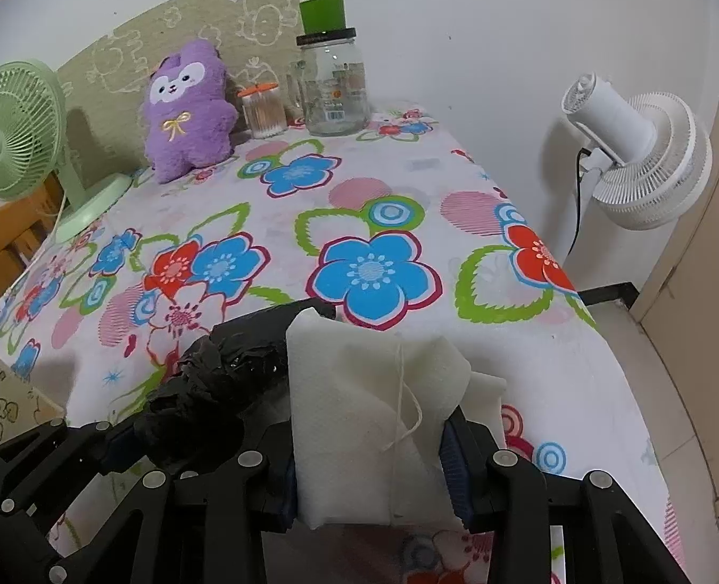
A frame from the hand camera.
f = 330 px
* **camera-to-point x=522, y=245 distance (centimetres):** 20.7
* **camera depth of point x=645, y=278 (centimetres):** 91.3
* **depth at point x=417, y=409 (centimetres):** 9.5
